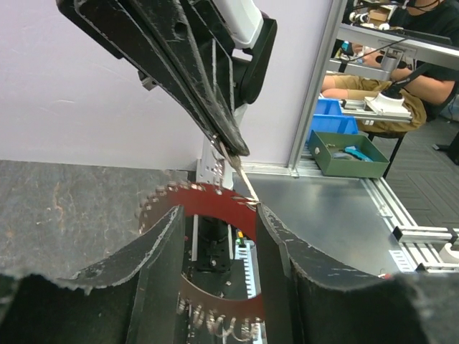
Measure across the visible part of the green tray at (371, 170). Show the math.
True size ~ 23.2 cm
Opposite edges: (311, 153), (386, 158)
Size in pixels = sqrt((386 - 311)**2 + (158 - 153)**2) = 75 px
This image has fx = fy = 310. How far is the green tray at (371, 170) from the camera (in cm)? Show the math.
Distance from the camera = focal length * true size / size in pixels = 310 * 23.2 / 75 = 95.9 cm
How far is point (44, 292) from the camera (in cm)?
3.7
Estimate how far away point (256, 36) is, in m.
0.44
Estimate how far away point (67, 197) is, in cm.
77.0
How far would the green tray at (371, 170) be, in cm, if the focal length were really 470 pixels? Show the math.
Distance from the camera = focal length * true size / size in pixels = 470 * 23.2 / 75 = 145.4 cm
